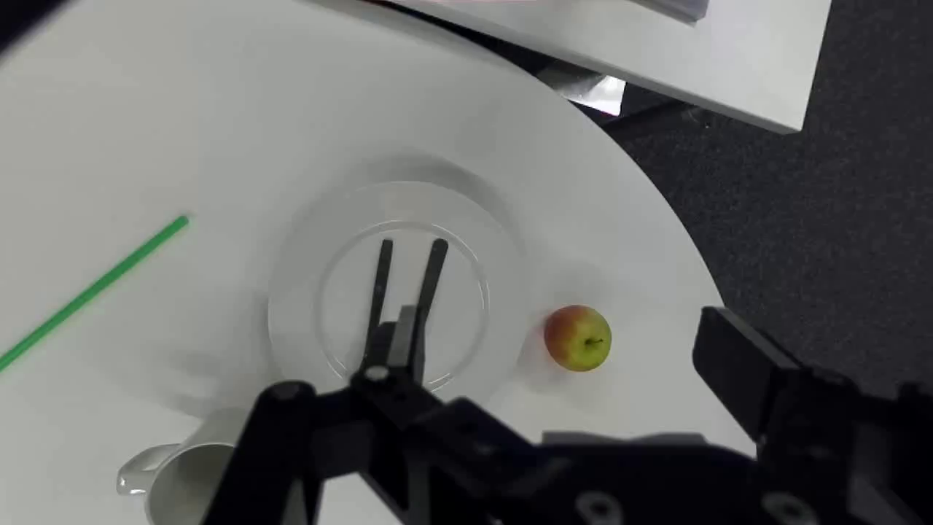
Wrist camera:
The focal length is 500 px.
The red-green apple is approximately 7 cm in width.
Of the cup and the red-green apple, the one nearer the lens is the cup.
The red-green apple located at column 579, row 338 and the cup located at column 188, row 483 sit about 37 cm from each other.
